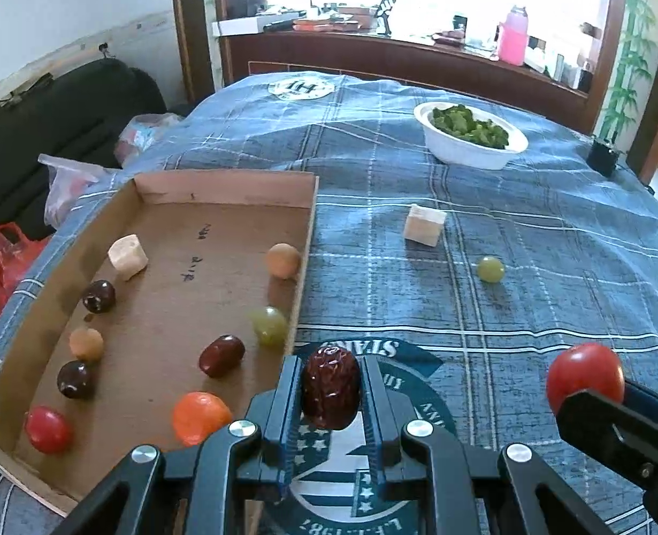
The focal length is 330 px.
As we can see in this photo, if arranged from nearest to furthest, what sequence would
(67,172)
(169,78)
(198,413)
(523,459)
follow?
(523,459) → (198,413) → (67,172) → (169,78)

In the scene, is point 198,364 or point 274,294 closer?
point 198,364

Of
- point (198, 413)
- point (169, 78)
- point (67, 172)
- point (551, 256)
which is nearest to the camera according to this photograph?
point (198, 413)

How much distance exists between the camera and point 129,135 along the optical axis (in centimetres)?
77.8

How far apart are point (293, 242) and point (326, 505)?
198 millimetres

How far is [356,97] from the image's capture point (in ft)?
1.74

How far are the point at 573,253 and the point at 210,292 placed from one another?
1.135 feet

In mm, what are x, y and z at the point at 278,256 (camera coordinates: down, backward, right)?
(-8, -234, -36)

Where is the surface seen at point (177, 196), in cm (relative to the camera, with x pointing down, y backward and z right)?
(-7.3, -30.8, -15.5)

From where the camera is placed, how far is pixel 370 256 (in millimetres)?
265

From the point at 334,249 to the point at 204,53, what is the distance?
1350 millimetres

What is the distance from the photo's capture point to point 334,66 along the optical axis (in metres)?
0.82

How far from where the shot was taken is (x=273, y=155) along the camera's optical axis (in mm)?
368

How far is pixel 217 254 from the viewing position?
0.853 ft

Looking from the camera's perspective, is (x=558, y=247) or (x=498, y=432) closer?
(x=498, y=432)

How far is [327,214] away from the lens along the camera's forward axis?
0.30 meters

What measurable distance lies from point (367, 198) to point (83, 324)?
283 millimetres

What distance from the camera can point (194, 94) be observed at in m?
1.22

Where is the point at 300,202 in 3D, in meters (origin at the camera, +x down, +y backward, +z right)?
(-0.060, -0.299, -0.026)

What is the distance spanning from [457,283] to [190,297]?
20.5cm

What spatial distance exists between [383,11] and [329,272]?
2.747ft

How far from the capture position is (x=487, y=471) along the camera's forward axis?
0.207 feet

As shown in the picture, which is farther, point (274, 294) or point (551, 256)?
point (551, 256)
